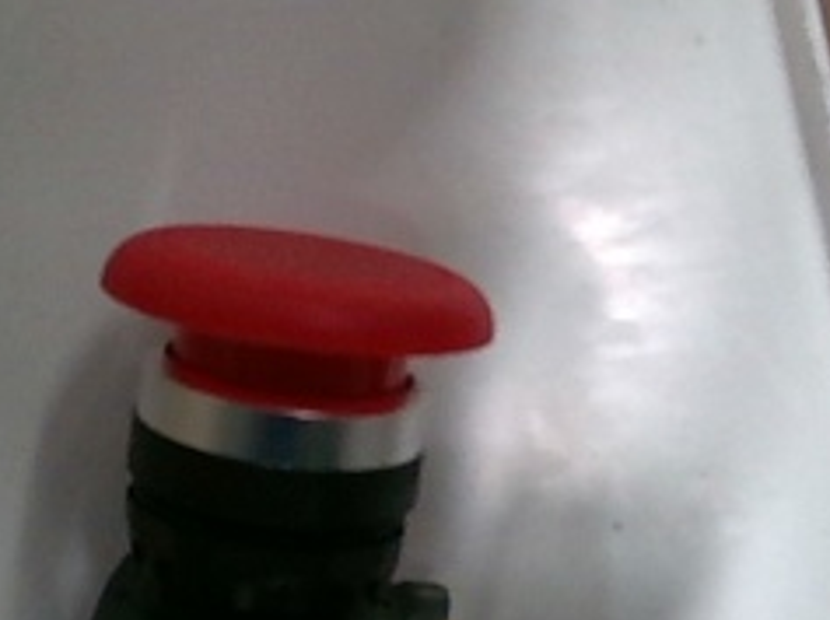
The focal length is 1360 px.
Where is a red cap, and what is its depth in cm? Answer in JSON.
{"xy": [295, 320], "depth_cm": 12.9}
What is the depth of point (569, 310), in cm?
15.3
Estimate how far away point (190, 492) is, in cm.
13.2
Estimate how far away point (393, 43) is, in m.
0.152
